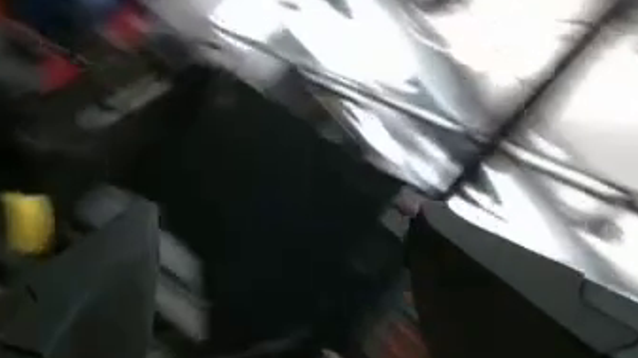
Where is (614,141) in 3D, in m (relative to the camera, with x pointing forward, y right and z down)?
(2.855, 1.258, -0.174)

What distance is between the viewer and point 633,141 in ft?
9.129

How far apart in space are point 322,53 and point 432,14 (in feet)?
2.099

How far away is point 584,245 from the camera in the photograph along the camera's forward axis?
10.968 ft

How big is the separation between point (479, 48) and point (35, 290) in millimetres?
3021

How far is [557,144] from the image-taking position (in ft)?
10.124

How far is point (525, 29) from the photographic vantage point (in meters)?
2.687

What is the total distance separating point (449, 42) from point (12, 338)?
313.0 cm

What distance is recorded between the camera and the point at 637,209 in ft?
9.937

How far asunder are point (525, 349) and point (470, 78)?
3.196 m

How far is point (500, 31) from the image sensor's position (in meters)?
2.786

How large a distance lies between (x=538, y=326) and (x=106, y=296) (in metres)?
0.049

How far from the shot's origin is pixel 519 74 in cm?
287.7

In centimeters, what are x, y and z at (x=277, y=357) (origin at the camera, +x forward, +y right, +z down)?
(76.7, -5.4, 21.5)

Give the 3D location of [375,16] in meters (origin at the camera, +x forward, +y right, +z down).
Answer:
(3.114, 0.278, -0.825)

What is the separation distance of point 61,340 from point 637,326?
0.059 m

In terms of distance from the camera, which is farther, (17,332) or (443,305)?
(443,305)

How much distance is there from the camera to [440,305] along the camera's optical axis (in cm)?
9.6

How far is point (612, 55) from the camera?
2560 mm
